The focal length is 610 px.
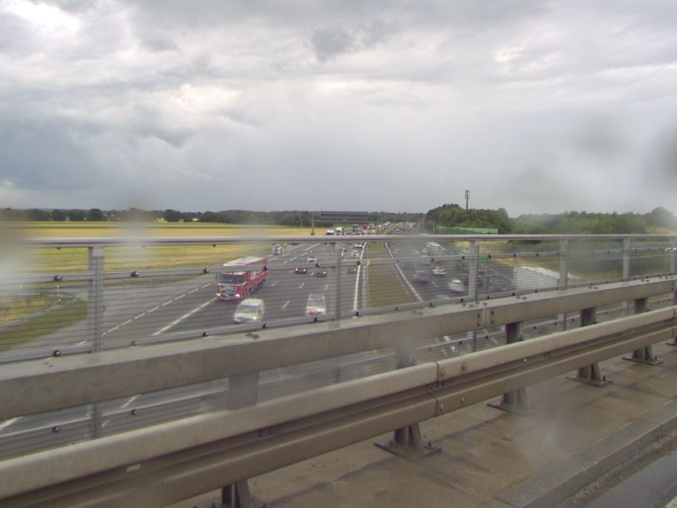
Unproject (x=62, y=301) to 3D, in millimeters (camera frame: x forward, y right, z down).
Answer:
(60212, -28307, 4718)

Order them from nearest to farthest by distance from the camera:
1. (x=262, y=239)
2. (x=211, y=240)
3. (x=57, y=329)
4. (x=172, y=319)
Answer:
(x=211, y=240) → (x=262, y=239) → (x=57, y=329) → (x=172, y=319)

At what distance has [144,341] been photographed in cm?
4173

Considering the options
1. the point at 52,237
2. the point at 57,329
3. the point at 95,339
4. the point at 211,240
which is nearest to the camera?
the point at 52,237

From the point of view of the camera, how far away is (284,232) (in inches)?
175

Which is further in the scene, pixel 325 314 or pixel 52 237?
pixel 325 314

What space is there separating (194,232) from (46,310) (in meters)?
55.6

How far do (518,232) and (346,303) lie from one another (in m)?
2.72

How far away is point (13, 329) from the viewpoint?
148 feet

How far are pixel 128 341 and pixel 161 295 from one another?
40606mm

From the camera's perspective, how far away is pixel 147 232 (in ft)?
11.6

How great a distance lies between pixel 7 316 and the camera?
53.5m

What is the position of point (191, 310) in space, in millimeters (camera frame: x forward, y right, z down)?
(55796, -13807, 5058)

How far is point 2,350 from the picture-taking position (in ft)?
123

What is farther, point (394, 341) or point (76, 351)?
point (394, 341)

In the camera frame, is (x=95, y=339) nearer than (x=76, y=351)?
No

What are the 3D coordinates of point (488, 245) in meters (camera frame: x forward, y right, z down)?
(6.30, 1.51, -0.08)

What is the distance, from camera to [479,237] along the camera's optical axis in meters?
6.22

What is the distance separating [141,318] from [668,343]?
47221 mm

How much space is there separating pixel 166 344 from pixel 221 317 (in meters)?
12.0

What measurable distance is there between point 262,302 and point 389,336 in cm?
1246

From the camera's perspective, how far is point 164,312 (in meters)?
53.5

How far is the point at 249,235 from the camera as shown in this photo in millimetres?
4109
